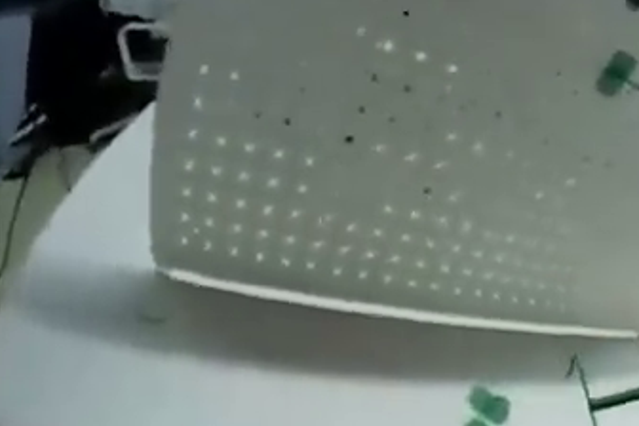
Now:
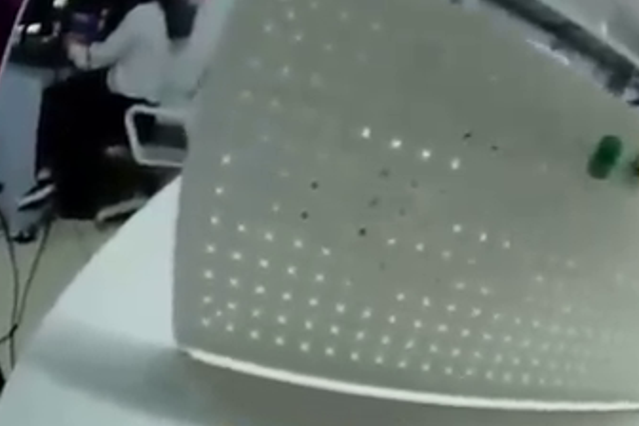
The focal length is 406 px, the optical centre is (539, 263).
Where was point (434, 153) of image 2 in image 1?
[430, 57]
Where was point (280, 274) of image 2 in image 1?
[261, 187]
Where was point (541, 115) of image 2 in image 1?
[552, 24]
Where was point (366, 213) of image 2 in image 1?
[353, 120]
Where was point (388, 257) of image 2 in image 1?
[376, 168]
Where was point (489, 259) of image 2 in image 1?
[484, 173]
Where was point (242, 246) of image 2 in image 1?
[221, 158]
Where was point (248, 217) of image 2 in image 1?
[228, 128]
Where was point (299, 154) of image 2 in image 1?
[283, 59]
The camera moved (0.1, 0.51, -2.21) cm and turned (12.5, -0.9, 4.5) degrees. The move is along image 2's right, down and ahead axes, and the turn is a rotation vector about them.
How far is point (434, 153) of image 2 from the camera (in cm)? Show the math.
Match in image 1: (430, 57)
Lens distortion: too large to triangulate
Depth by eye: about 30.5 cm
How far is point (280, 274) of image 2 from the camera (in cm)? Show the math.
Match in image 1: (261, 187)
Lens distortion: too large to triangulate
Depth by eye: about 29.3 cm
